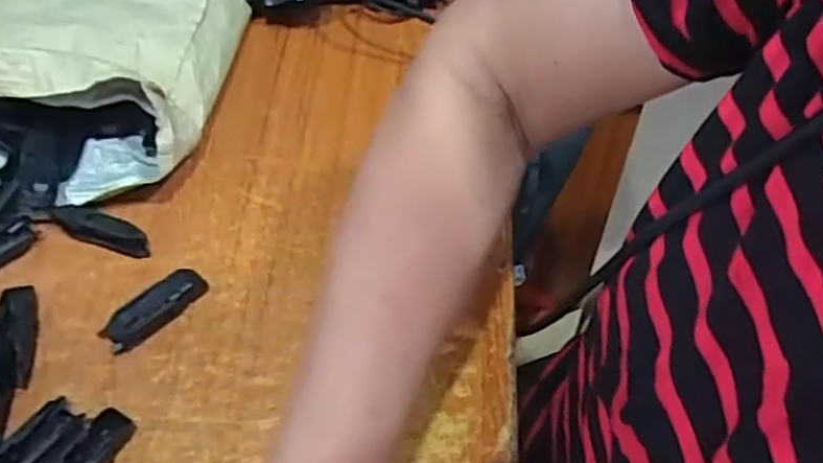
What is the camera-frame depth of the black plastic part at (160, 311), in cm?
46.3
